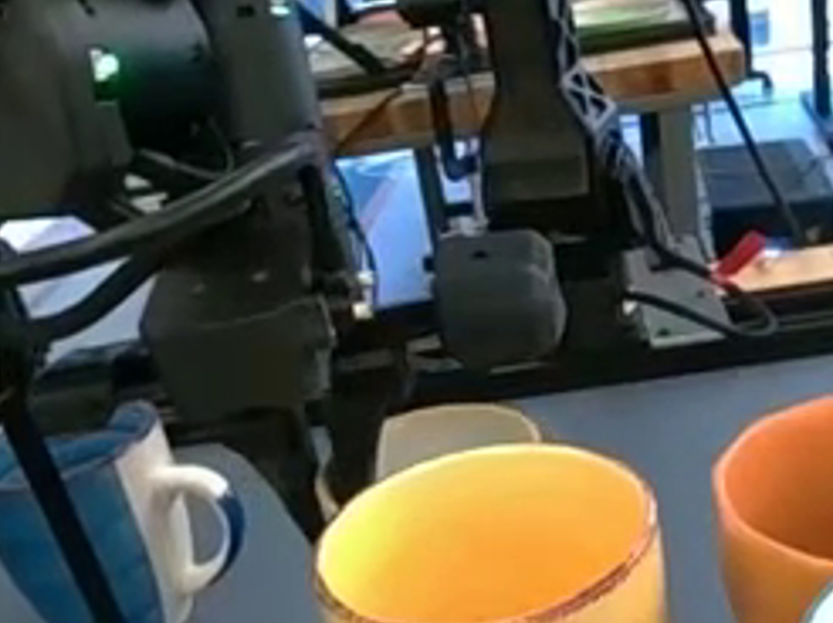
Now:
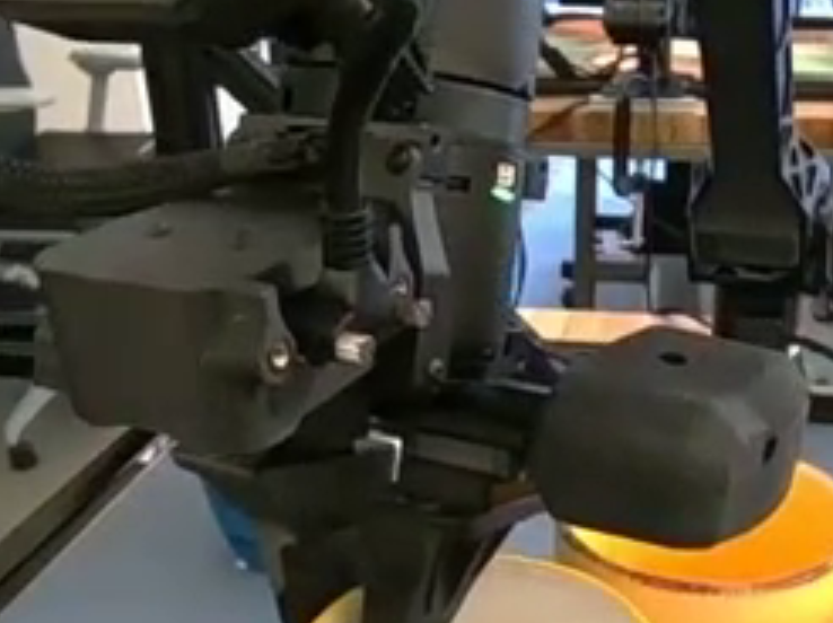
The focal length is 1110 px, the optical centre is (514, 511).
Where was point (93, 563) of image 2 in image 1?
out of view
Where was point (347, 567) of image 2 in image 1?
moved
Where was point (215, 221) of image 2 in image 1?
moved
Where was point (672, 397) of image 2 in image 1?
moved
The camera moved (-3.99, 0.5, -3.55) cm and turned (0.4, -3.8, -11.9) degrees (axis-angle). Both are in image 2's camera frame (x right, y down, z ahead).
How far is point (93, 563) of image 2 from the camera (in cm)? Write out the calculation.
Same point in image 1: out of view, so can't triangulate
Depth by eye ≈ 55.9 cm
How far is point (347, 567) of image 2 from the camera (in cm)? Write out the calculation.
Same point in image 1: it moved, so can't triangulate
Depth by eye ≈ 27.4 cm
